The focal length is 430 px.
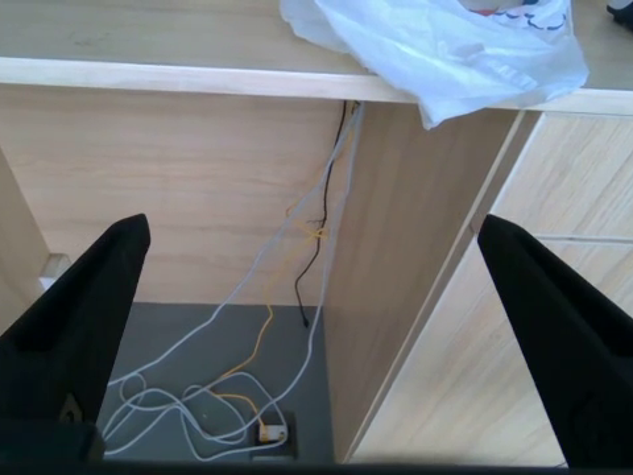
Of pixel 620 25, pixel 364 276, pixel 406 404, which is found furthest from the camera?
pixel 364 276

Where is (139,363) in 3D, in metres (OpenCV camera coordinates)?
(-0.503, 0.361, 1.223)

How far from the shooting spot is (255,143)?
0.961 meters

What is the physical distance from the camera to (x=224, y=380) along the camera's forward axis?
3.960 feet

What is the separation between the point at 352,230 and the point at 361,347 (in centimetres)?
25.5

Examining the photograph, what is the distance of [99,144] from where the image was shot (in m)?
0.949

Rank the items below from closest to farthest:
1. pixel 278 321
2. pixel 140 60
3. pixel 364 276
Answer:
pixel 140 60 < pixel 364 276 < pixel 278 321

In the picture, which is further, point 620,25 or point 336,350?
point 336,350

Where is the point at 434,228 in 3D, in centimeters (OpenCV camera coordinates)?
(14.9, -1.0, 57.0)

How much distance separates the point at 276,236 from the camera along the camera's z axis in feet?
3.782

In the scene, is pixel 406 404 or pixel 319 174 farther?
pixel 319 174

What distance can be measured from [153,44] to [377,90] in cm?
18.2

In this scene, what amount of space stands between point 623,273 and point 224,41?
0.436 meters

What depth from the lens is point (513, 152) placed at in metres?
0.416

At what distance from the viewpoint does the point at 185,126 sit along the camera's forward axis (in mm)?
926

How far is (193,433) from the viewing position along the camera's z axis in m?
1.118

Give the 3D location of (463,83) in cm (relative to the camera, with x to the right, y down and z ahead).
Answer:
(6.9, -7.2, 21.3)

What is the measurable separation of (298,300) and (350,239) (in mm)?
403

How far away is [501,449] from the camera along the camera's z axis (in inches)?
34.76

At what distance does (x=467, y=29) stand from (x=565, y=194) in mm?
285

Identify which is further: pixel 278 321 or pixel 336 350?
pixel 278 321

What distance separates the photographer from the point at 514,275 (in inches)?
4.64

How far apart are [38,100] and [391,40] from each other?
0.922 m
